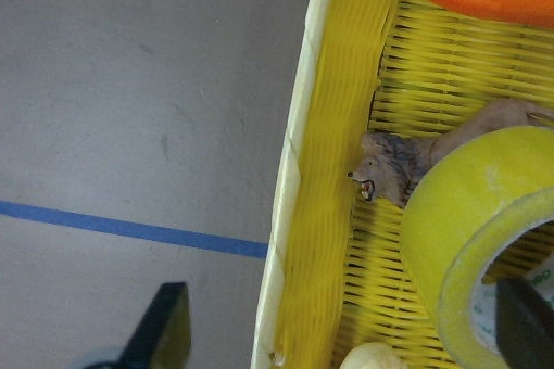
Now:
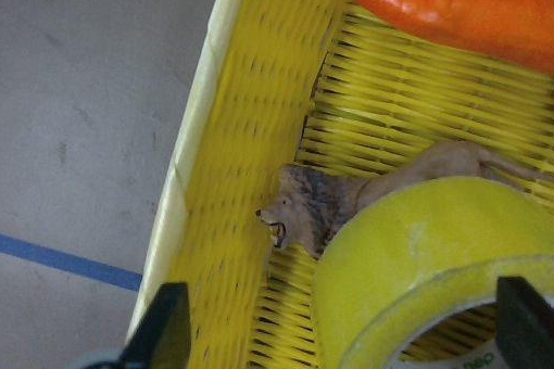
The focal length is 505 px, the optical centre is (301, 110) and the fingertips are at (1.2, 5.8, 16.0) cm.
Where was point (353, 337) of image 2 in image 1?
[454, 255]
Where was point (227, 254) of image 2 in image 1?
[325, 212]
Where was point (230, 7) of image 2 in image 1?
[322, 8]
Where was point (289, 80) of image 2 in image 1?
[362, 63]
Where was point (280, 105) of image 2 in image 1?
[357, 85]
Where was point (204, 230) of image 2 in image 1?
[311, 192]
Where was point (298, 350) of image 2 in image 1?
[384, 287]
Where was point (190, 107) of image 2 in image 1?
[297, 93]
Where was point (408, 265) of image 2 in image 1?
[491, 196]
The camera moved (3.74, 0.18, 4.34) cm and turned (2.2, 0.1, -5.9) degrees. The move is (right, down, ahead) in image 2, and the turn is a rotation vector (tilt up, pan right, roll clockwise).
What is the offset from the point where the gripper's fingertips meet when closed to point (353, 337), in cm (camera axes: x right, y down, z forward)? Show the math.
Same point in image 1: (454, 255)
Lens distortion: small
Corrected for the turn = (454, 255) rotated by (-2.2, -0.1, 5.9) degrees = (438, 291)
Parallax in x = 438 - 353 = 85 px
Pixels from centre = 438 - 301 = 137 px
Depth = (focal length * move right - pixels from centre * move ahead) / parallax = (505 * 3.74 - 137 * 4.34) / 85 = (1888.7 - 594.58) / 85 = 1294.12 / 85 = 15.2 cm
Right of the camera = (x - centre x) * depth / focal length = (353 - 301) * 15.2 / 505 = 1.6 cm
Down from the camera = (y - centre y) * depth / focal length = (337 - 110) * 15.2 / 505 = 6.8 cm
Offset = (right, down, depth) - fingertips = (1.6, 6.8, 15.2) - (1.2, 5.8, 16.0) = (0.4, 1.0, -0.8) cm
Would closing now pinch that exact spot? maybe
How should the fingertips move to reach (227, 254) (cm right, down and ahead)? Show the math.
Same point in image 1: (325, 212)
Lens distortion: small
Corrected for the turn = (325, 212) rotated by (-2.2, -0.1, 5.9) degrees = (313, 234)
Parallax in x = 313 - 227 = 86 px
Pixels from centre = 313 - 301 = 12 px
Depth = (focal length * move right - pixels from centre * move ahead) / parallax = (505 * 3.74 - 12 * 4.34) / 86 = (1888.7 - 52.08) / 86 = 1836.62 / 86 = 21.4 cm
Right of the camera = (x - centre x) * depth / focal length = (227 - 301) * 21.4 / 505 = -3.1 cm
Down from the camera = (y - centre y) * depth / focal length = (254 - 110) * 21.4 / 505 = 6.1 cm
Offset = (right, down, depth) - fingertips = (-3.1, 6.1, 21.4) - (1.2, 5.8, 16.0) = (-4.3, 0.3, 5.4) cm
Would closing now pinch that exact spot? no
